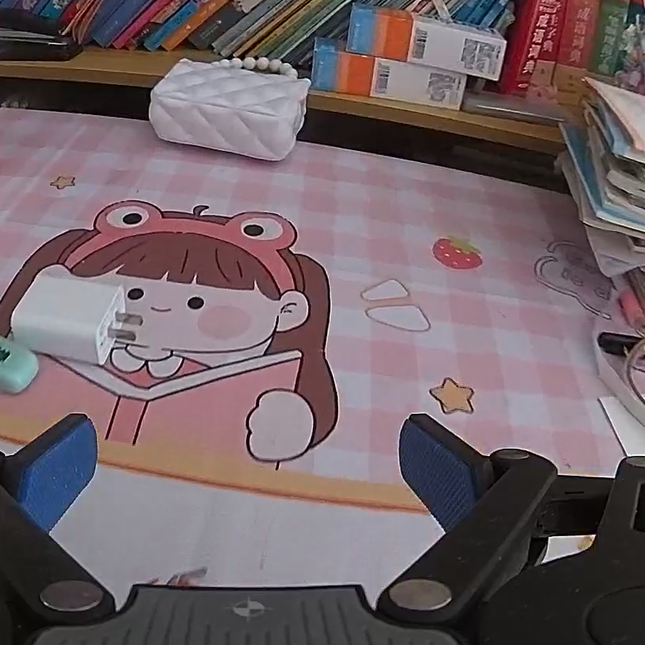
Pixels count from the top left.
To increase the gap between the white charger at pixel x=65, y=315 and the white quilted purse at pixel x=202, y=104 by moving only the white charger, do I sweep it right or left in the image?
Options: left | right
left

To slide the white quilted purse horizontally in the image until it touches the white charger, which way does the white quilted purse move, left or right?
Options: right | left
left

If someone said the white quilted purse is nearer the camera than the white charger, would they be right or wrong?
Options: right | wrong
wrong

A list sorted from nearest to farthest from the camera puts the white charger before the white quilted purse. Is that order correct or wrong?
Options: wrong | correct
correct

